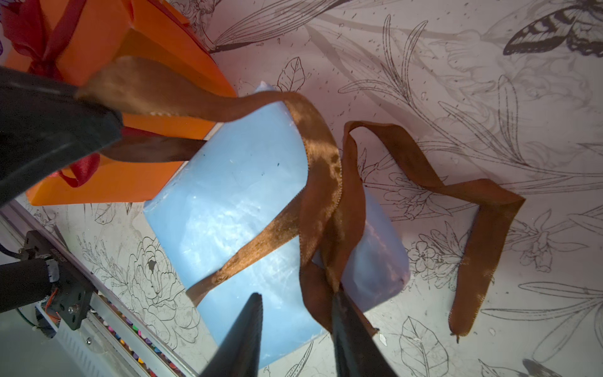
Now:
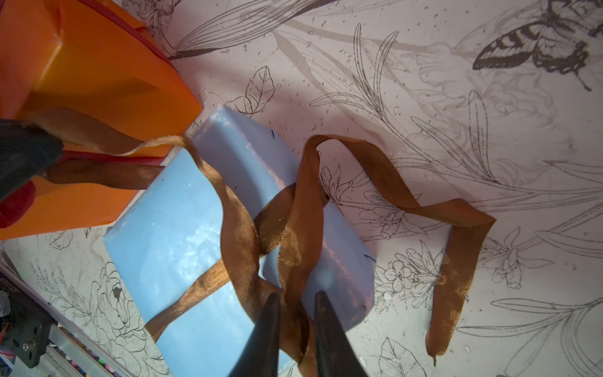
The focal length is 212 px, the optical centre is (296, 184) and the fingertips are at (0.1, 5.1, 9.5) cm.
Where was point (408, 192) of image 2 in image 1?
[434, 174]
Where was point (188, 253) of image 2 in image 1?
[229, 225]
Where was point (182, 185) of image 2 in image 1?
[223, 161]
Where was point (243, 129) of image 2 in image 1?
[286, 108]
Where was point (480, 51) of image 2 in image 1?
[511, 37]
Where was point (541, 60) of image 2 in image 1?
[576, 44]
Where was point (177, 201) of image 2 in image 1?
[218, 176]
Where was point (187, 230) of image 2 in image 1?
[228, 204]
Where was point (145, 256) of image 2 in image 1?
[186, 227]
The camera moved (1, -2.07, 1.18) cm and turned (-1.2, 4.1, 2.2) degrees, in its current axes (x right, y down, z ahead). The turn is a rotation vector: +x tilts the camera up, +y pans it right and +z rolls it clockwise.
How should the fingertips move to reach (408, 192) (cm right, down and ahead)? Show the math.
In image 1: (434, 174)
Lens distortion: small, but non-square pixels can throw off triangulation
Estimated depth ≈ 16.2 cm
Right of the camera = (x - centre x) * depth / focal length = (408 - 296) * 16.2 / 212 = 8.6 cm
Down from the camera = (y - centre y) * depth / focal length = (192 - 184) * 16.2 / 212 = 0.6 cm
Offset = (right, down, depth) - fingertips = (8.6, 0.6, 16.2) - (0.1, 5.1, 9.5) = (8.5, -4.5, 6.7) cm
Between the fingers? no
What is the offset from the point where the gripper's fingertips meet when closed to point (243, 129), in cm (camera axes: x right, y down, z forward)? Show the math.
In image 1: (286, 108)
Lens distortion: small
With the camera's turn undone = (286, 108) rotated by (1.2, -4.1, -2.2) degrees = (268, 103)
Disparity in y = 103 - 129 = -26 px
Pixels from centre = 103 - 184 = -81 px
Depth = (focal length * move down - pixels from centre * move ahead) / disparity = (212 * (-2.07) - (-81) * 1.18) / (-26) = (-438.84 - (-95.58)) / (-26) = -343.26 / (-26) = 13.2 cm
Right of the camera ≈ -3.3 cm
Down from the camera ≈ -3.2 cm
Offset = (right, down, depth) - fingertips = (-3.3, -3.2, 13.2) - (0.1, 5.1, 9.5) = (-3.4, -8.3, 3.7) cm
Between the fingers? no
